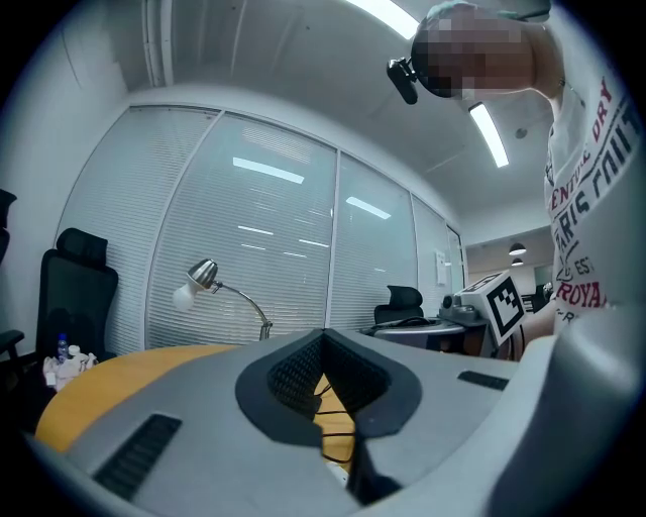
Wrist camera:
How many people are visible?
There is one person visible.
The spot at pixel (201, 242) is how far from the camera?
71.2 centimeters
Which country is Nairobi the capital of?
Kenya
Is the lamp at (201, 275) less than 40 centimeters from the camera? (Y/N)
Y
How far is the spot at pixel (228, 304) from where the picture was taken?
73.0 centimeters
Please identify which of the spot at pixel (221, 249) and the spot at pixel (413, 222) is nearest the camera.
the spot at pixel (221, 249)
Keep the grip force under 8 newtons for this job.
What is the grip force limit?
The grip force must stay under 8 newtons.
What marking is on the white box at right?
A black-and-white square marker
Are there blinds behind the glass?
Yes, there are
